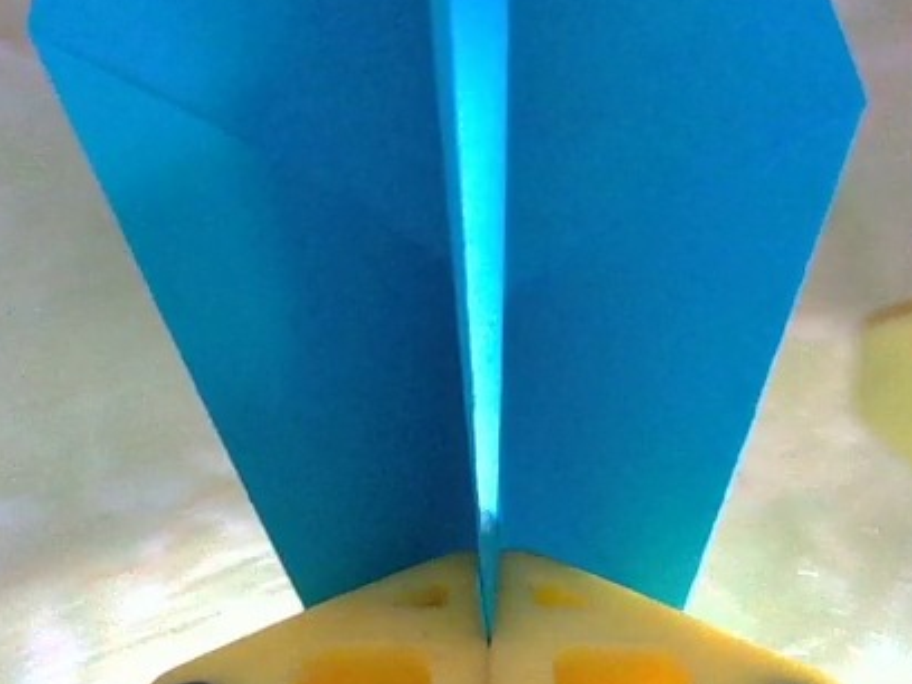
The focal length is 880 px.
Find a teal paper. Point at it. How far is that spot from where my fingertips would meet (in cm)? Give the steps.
Where the fingertips would meet: at (490, 544), depth ~ 9.5 cm
Teal paper: at (383, 25), depth ~ 7.7 cm
Ahead = object depth - fingertip depth = 7.7 - 9.5 = -1.8 cm
Right of the fingertips ~ -1.0 cm
Down from the fingertips ~ -5.1 cm
Straight-line distance = sqrt(ahead**2 + right**2 + down**2) = sqrt((-1.8)**2 + (-1.0)**2 + (-5.1)**2) = 5.5 cm
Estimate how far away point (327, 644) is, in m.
0.07
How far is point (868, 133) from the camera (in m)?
0.17
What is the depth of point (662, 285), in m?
0.08
